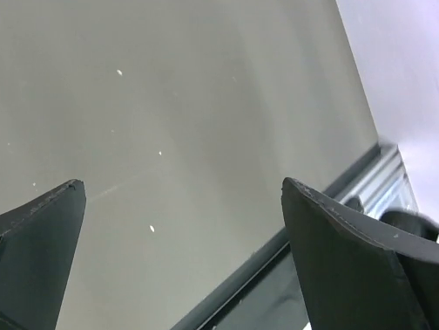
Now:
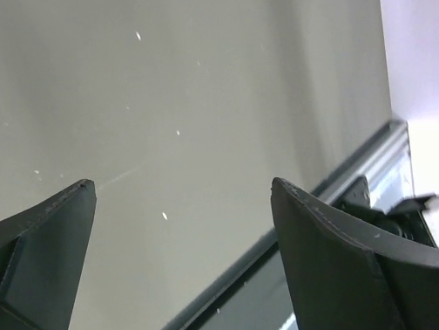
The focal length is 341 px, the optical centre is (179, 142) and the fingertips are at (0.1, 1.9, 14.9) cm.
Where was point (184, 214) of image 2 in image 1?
[170, 228]
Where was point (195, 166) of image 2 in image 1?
[180, 183]
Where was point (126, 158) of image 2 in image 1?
[113, 174]
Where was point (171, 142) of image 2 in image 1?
[155, 161]
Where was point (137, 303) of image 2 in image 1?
[130, 313]
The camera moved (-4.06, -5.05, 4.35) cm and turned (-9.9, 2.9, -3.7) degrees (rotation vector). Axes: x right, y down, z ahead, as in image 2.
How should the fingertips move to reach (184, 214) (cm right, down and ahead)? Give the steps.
Match in image 1: (170, 228)
Lens distortion: small
Corrected for the turn = (170, 228) rotated by (9.9, -2.9, 3.7) degrees = (150, 166)
Parallax in y = 166 - 214 = -48 px
Pixels from centre = 166 - 142 = 24 px
Depth = (focal length · move down - pixels from centre · move ahead) / parallax = (341 · (-5.05) - 24 · 4.35) / (-48) = (-1722.05 - 104.4) / (-48) = -1826.45 / (-48) = 38.1 cm
Right of the camera = (x - centre x) · depth / focal length = (184 - 179) · 38.1 / 341 = 0.6 cm
Down from the camera = (y - centre y) · depth / focal length = (214 - 142) · 38.1 / 341 = 8.0 cm
From the fingertips = (right, down, depth) - fingertips = (0.6, 8.0, 38.1) - (0.1, 1.9, 14.9) = (0.5, 6.1, 23.2) cm
Between the fingers? no
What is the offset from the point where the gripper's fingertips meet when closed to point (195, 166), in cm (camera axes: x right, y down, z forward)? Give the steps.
Match in image 1: (180, 183)
Lens distortion: small
Corrected for the turn = (180, 183) rotated by (9.9, -2.9, 3.7) degrees = (162, 123)
Parallax in y = 123 - 166 = -43 px
Pixels from centre = 123 - 142 = -19 px
Depth = (focal length · move down - pixels from centre · move ahead) / parallax = (341 · (-5.05) - (-19) · 4.35) / (-43) = (-1722.05 - (-82.65)) / (-43) = -1639.4 / (-43) = 38.1 cm
Right of the camera = (x - centre x) · depth / focal length = (195 - 179) · 38.1 / 341 = 1.8 cm
Down from the camera = (y - centre y) · depth / focal length = (166 - 142) · 38.1 / 341 = 2.7 cm
From the fingertips = (right, down, depth) - fingertips = (1.8, 2.7, 38.1) - (0.1, 1.9, 14.9) = (1.7, 0.8, 23.2) cm
Between the fingers? no
